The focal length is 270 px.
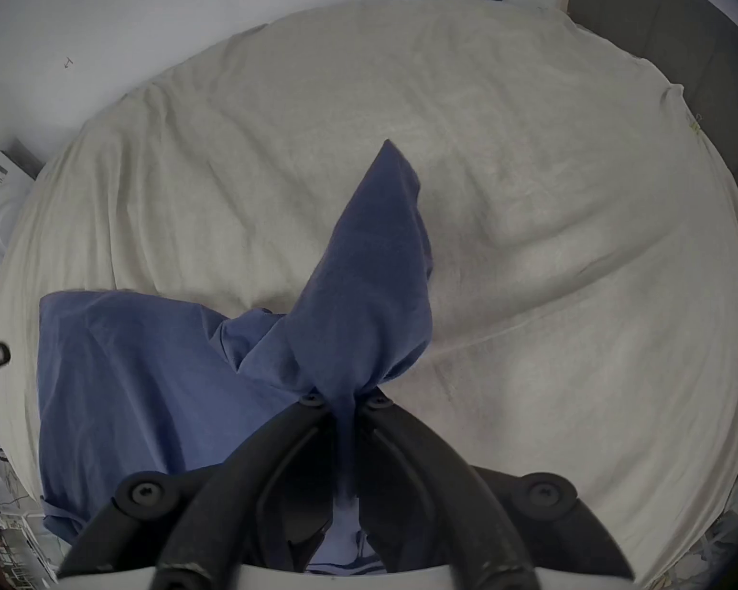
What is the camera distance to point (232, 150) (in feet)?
0.755

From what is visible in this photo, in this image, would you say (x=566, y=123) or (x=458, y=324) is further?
(x=566, y=123)

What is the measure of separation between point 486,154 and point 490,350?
0.157 m

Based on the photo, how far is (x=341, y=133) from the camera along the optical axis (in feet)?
0.721

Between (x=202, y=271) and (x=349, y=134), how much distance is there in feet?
0.578

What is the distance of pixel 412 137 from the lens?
209mm

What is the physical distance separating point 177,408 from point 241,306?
9.5 centimetres

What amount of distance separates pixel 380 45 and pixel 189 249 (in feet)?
1.216

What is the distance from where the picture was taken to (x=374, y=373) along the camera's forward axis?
0.111 metres

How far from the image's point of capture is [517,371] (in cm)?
15.1

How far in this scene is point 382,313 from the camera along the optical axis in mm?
113

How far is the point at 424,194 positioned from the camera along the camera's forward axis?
19.0 cm

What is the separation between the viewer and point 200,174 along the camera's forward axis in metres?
0.225

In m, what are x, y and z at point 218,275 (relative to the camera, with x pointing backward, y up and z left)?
(-0.188, 0.013, 0.116)

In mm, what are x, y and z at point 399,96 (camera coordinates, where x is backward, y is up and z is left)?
(-229, 202, -36)

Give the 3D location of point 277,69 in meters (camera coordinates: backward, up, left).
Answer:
(-0.284, 0.324, 0.126)

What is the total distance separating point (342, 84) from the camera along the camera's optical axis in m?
0.247

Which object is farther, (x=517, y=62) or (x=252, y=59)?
(x=252, y=59)

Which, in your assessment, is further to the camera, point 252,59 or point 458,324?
point 252,59

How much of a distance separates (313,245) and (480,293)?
0.118m

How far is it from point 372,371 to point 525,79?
0.362 m

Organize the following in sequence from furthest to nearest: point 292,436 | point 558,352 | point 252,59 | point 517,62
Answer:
point 252,59, point 517,62, point 558,352, point 292,436

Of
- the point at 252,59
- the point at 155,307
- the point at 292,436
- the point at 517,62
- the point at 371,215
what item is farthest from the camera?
the point at 252,59
